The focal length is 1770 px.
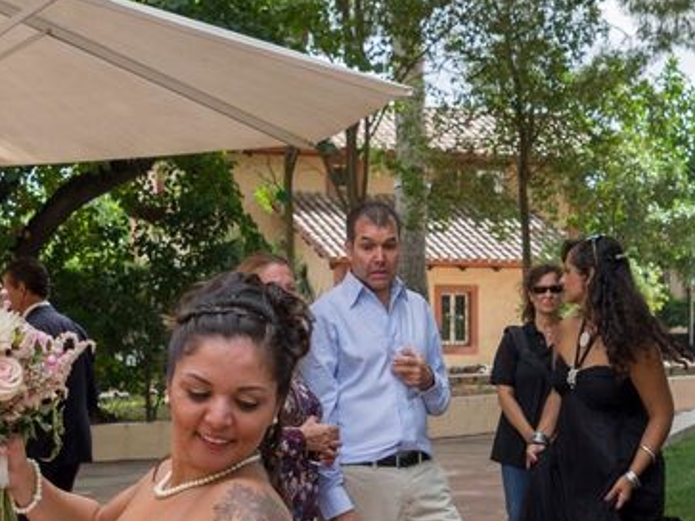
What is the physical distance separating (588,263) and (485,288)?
37.6m

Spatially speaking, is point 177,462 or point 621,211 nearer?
point 177,462

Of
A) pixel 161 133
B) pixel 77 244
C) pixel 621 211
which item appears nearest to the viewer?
pixel 161 133

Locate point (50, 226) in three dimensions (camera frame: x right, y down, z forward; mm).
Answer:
(-3852, -436, 22916)

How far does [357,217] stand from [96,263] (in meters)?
17.7

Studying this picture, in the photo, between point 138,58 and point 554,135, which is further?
point 554,135

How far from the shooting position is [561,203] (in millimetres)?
37269

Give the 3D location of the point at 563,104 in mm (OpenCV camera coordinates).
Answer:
(3389, -2442, 27954)

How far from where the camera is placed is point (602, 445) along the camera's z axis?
24.3ft

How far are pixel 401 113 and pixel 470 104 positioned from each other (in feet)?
3.61

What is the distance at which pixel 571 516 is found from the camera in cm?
742

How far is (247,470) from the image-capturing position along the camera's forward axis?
3027 millimetres

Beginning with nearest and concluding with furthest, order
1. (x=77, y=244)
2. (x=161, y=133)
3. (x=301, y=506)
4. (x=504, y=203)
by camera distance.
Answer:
(x=301, y=506) < (x=161, y=133) < (x=77, y=244) < (x=504, y=203)

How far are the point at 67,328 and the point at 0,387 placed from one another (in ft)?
15.9

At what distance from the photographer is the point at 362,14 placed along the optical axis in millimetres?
25917

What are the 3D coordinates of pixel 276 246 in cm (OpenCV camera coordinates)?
(-158, -32, 3949)

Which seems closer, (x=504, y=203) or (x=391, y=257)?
(x=391, y=257)

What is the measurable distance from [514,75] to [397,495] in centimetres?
2098

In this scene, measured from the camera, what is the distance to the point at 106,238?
24378 millimetres

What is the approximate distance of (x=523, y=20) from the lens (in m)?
26.8

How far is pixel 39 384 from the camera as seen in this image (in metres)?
4.24

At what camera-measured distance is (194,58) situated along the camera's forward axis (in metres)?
7.08

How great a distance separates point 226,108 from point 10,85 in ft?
4.27
